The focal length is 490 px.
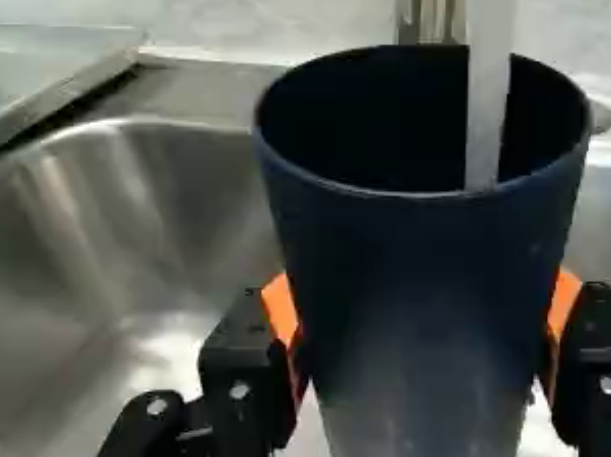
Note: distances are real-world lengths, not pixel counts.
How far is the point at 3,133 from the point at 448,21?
0.290 m

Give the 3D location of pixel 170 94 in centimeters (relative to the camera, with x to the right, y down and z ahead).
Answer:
(-10.4, -10.7, 41.2)

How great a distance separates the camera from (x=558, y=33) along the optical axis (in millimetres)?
348

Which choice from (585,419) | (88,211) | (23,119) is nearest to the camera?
(585,419)

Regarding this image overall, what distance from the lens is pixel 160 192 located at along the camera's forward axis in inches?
16.14

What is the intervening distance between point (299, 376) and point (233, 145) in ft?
0.781

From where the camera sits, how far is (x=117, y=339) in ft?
1.484

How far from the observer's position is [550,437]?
0.353 metres

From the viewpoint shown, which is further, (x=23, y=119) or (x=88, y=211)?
(x=88, y=211)

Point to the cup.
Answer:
(411,366)

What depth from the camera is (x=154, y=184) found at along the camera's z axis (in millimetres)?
407

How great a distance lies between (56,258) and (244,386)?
0.314 meters

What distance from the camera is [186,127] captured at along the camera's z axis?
0.377 meters

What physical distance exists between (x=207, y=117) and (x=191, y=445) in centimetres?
28.6

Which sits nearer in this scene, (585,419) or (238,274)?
(585,419)

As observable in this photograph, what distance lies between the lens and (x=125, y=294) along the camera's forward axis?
44.8 cm

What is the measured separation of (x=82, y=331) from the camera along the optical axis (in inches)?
17.11

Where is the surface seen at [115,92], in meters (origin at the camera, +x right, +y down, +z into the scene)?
(-0.149, -0.111, 0.427)
